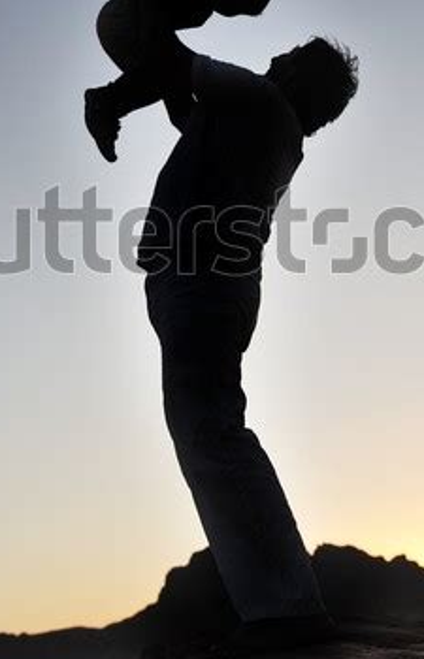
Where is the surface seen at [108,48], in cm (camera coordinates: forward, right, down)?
(478, -43, -117)

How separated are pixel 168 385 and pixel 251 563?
0.72 m

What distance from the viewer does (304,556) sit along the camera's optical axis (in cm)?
433

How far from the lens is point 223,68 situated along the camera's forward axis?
15.2 feet

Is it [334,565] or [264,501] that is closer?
[264,501]

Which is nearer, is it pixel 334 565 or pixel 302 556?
pixel 302 556

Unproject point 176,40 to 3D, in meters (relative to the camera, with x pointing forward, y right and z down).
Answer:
(4.76, -0.15, -1.20)

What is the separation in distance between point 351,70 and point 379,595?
341 cm

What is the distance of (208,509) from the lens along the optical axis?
4359mm

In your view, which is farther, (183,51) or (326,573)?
(326,573)

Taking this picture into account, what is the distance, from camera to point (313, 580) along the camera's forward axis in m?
4.33

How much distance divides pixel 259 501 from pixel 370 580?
9.90 ft

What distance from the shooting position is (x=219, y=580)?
463cm

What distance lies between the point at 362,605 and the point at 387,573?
5.39 feet

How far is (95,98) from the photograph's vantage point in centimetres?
472

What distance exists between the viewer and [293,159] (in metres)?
4.82

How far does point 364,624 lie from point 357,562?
2427 millimetres

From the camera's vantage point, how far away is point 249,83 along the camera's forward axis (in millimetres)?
4610

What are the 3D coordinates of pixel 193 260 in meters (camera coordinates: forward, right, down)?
(4.48, -0.07, -0.27)

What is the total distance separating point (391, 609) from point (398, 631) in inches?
93.0

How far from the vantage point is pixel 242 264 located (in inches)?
179
